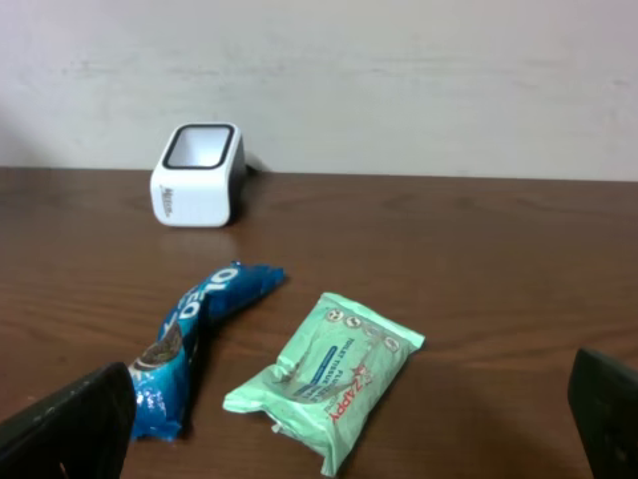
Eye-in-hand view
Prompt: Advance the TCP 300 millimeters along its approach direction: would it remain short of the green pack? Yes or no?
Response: no

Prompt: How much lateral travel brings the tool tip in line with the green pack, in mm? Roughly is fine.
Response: 15 millimeters left

